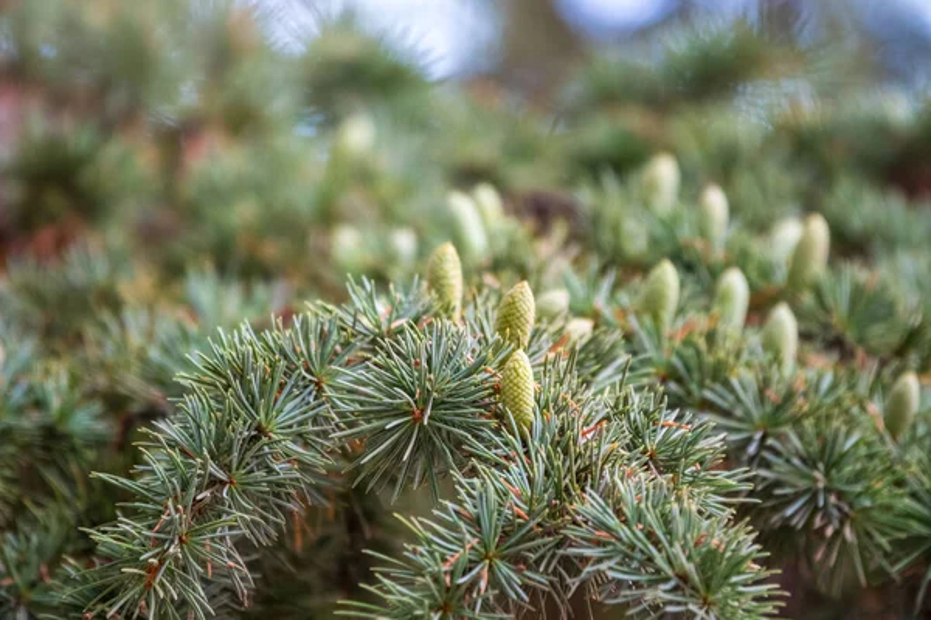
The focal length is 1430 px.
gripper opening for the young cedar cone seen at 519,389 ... 1.2 centimeters
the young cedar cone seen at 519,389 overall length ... 3.0 centimeters
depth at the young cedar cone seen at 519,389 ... 54.9 centimeters
